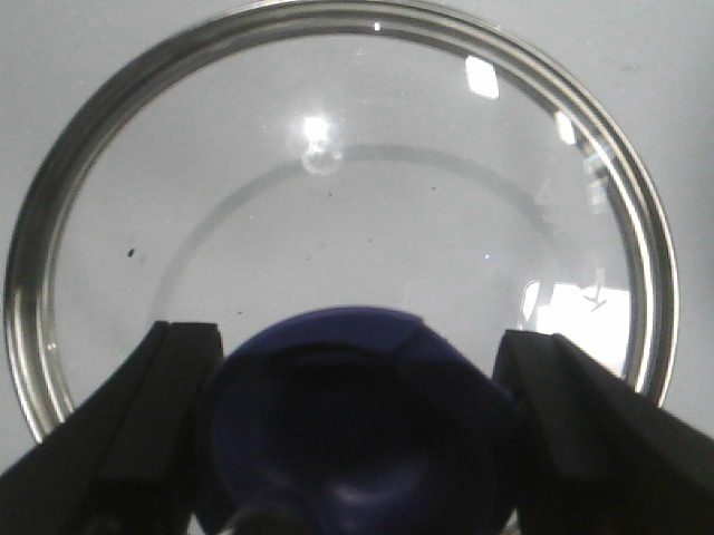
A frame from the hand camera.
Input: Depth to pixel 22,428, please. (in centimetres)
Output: 21.9 cm
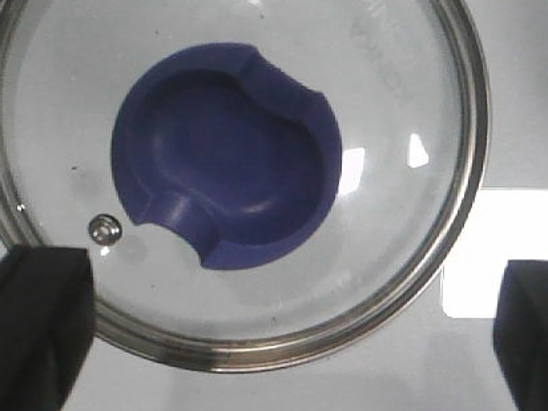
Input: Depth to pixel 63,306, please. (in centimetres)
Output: 9.8 cm
